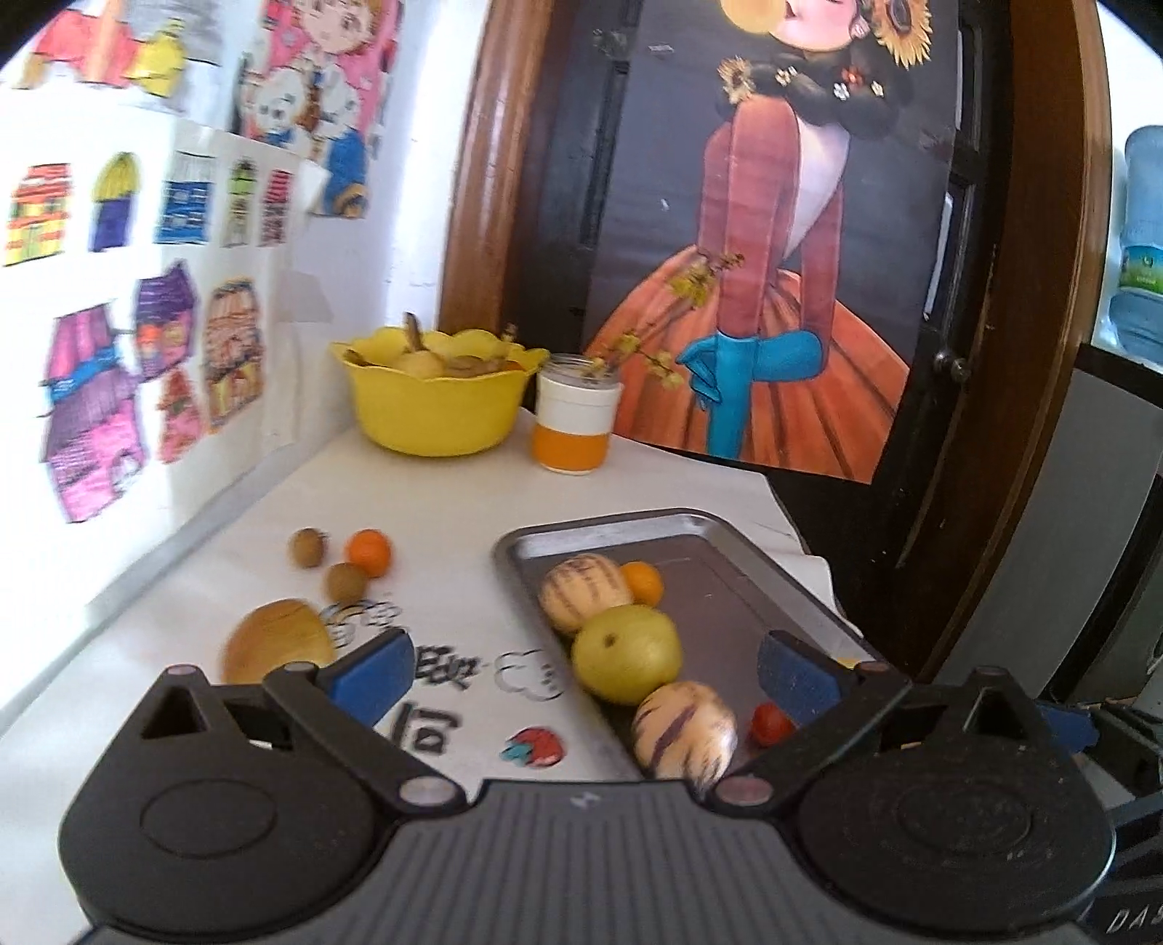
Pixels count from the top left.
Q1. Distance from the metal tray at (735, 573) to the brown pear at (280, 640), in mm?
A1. Around 320 millimetres.

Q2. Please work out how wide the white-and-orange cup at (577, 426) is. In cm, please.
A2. Around 7.8 centimetres.

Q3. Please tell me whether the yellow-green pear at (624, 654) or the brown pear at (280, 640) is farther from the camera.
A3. The yellow-green pear.

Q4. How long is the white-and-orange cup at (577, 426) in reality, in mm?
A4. Around 115 millimetres.

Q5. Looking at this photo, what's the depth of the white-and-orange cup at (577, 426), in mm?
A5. Around 513 millimetres.

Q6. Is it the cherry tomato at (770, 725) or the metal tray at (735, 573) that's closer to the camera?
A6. The cherry tomato.

